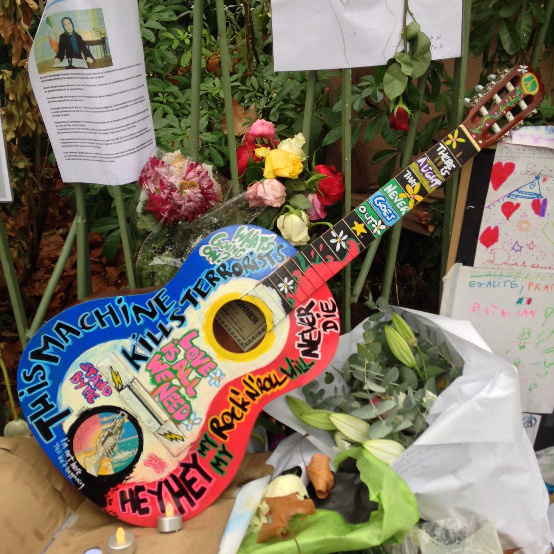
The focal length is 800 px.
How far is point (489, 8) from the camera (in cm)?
148.4
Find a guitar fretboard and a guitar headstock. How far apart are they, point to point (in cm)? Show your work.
Guitar fretboard: pixel (366, 222), depth ≈ 134.3 cm
Guitar headstock: pixel (503, 104), depth ≈ 134.0 cm
Gap across the image ≈ 30.3 cm
Depth gap = 134.3 − 134.0 = 0.3 cm
Distance = √(gap across the image² + depth gap²) = √(30.3² + 0.3²) = 30.3 cm
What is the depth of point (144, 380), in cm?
130.0
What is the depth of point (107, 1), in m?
1.276
